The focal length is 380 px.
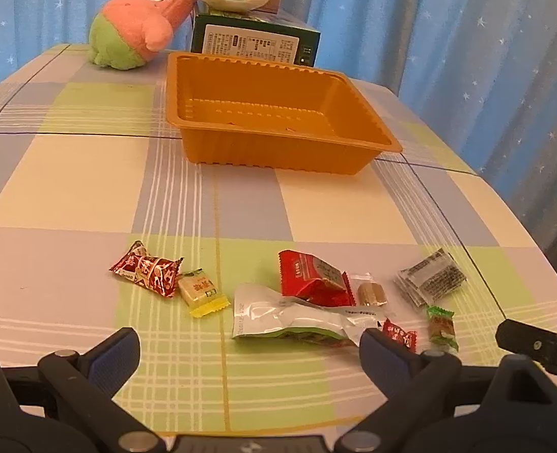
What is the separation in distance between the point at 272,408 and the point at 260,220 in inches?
7.38

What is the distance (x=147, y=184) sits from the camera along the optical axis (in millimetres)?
367

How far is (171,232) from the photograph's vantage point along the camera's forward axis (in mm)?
323

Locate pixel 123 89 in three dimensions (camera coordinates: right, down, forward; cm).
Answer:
(-23.5, -21.5, 52.7)

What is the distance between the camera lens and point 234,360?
24.5 centimetres

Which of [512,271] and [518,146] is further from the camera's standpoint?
[518,146]

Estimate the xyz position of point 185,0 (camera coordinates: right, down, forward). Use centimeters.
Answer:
(-16.2, -41.7, 59.4)

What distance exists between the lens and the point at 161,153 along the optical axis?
16.32 inches

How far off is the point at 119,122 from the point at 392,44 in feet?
2.24

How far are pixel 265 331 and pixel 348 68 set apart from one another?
0.86m

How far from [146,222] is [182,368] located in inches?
5.75

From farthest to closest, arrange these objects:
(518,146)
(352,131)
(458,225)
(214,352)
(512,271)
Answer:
(518,146)
(352,131)
(458,225)
(512,271)
(214,352)

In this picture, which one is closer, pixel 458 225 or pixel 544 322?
pixel 544 322

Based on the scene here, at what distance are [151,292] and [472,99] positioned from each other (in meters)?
0.94

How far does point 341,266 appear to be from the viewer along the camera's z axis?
344 mm

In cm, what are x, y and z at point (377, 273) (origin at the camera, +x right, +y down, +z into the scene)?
(9.3, 4.3, 34.7)

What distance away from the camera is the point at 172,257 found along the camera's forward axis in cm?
30.1

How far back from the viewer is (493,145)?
1.01m

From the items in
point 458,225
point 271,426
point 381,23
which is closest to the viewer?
point 271,426

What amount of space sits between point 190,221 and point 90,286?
0.11 metres

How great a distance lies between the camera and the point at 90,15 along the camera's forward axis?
0.81 meters

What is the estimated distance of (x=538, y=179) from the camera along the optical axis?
3.330ft

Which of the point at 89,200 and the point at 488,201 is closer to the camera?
the point at 89,200
